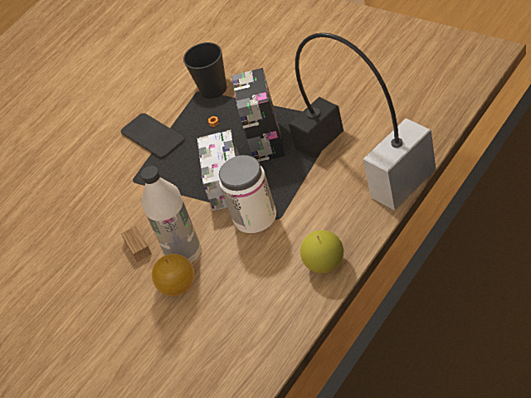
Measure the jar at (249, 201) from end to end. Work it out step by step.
Actual size ≈ 14.5 cm
Opposite edges: (235, 156), (259, 230)
Size in pixels = √((259 - 235)² + (230 - 156)²) = 78 px
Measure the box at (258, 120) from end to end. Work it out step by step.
Actual size ≈ 17.6 cm
Opposite edges: (245, 72), (269, 159)
Size in pixels = √((269 - 245)² + (159 - 72)²) = 90 px
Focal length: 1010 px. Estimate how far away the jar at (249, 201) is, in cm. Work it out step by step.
Distance = focal length · actual size / size in pixels = 1010 · 14.5 / 78 = 187.8 cm
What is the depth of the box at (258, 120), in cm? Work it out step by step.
Distance = focal length · actual size / size in pixels = 1010 · 17.6 / 90 = 197.5 cm
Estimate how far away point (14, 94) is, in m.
2.287
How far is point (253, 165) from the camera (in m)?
1.786
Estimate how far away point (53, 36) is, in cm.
240.5
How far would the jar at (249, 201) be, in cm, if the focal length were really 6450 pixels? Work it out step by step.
Distance = focal length · actual size / size in pixels = 6450 · 14.5 / 78 = 1199.0 cm
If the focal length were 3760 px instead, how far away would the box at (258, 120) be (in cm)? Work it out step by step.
Distance = focal length · actual size / size in pixels = 3760 · 17.6 / 90 = 735.3 cm
